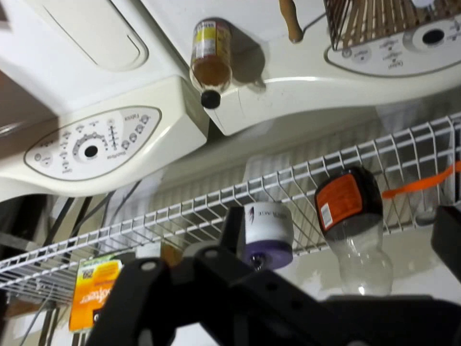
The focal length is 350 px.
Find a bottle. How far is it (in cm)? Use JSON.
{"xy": [209, 66], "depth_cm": 56.7}
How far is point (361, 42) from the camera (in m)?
0.62
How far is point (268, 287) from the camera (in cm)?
9.1
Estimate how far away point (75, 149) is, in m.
0.79
